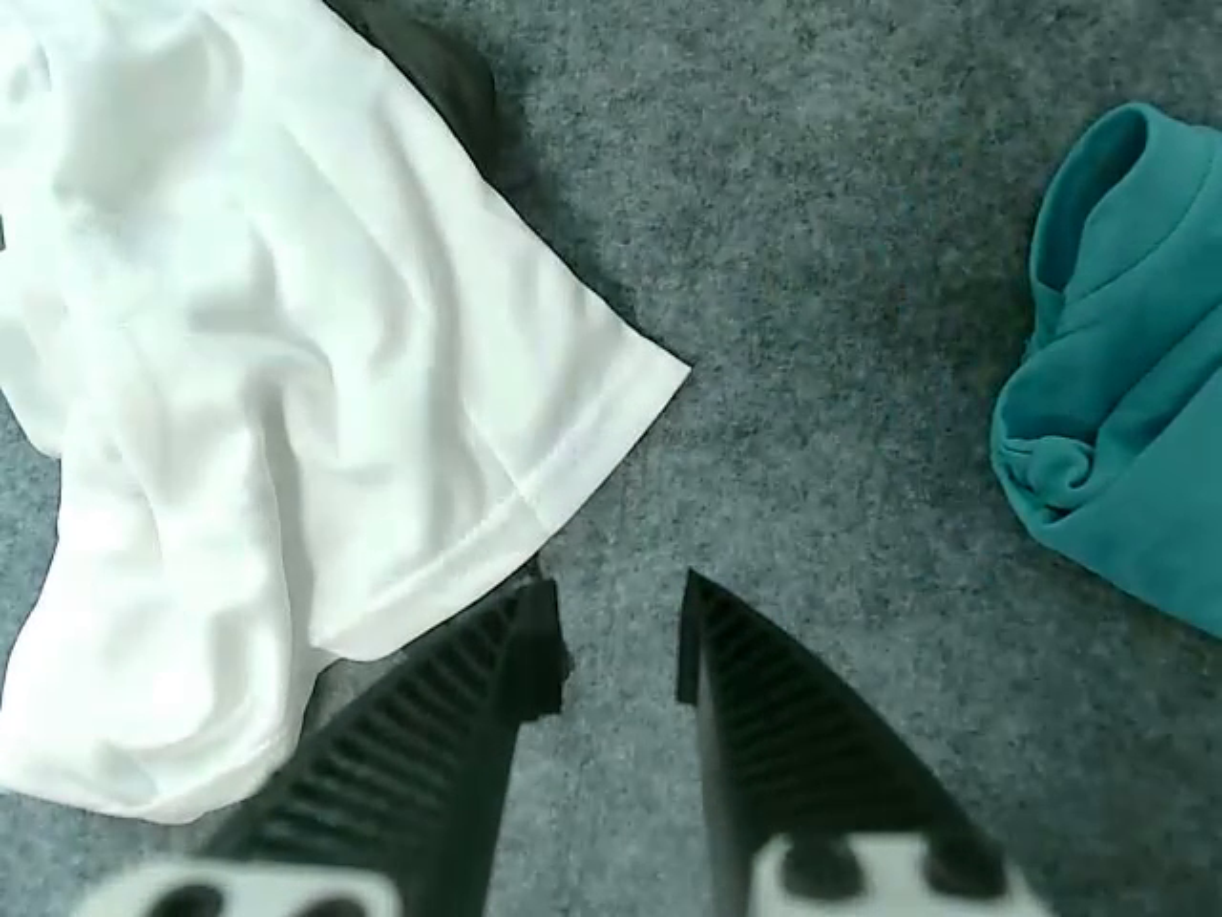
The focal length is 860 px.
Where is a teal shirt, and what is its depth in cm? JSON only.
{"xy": [1110, 409], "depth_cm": 22.7}
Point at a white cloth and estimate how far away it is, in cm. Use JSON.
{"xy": [325, 392], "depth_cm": 23.6}
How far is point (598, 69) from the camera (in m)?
0.261
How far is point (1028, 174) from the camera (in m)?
0.247
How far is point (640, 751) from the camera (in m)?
0.266
